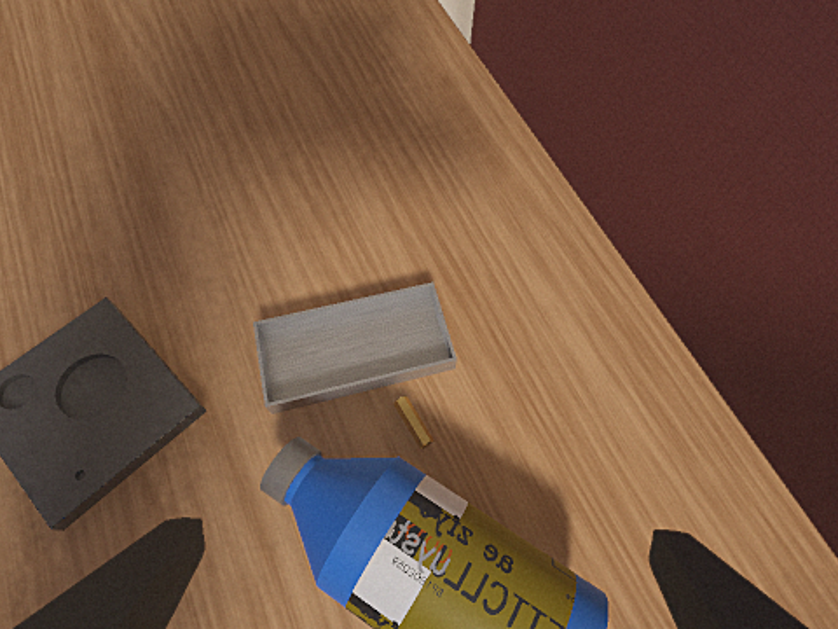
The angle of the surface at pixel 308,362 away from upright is 90 degrees.
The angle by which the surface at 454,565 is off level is 10 degrees.
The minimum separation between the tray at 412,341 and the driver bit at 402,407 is 0.4 inches.
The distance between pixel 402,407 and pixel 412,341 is 1.7 inches.
